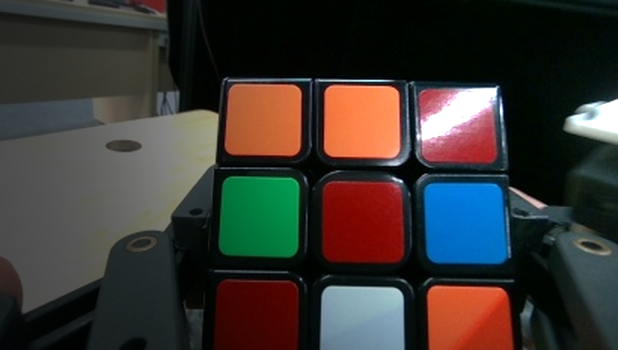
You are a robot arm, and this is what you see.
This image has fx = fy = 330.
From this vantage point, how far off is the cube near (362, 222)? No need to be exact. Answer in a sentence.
Its depth is about 7 centimeters.
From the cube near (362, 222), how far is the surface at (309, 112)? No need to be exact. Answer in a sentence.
My estimate is 3 centimeters.
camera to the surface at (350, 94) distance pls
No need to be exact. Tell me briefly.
Somewhere near 8 centimeters.
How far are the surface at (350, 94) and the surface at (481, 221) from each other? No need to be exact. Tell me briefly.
About 4 centimeters.
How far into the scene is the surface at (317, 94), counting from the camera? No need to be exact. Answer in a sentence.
I'd say 8 centimeters.
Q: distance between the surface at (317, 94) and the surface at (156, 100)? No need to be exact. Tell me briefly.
191 centimeters
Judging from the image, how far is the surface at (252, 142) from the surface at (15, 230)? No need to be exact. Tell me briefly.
Best guess: 33 centimeters.
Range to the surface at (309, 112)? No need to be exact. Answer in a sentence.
The depth is 8 centimeters.
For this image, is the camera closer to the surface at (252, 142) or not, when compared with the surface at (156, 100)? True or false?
True.
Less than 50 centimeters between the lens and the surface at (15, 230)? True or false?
True.
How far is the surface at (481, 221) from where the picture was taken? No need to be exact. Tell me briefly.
About 7 centimeters.
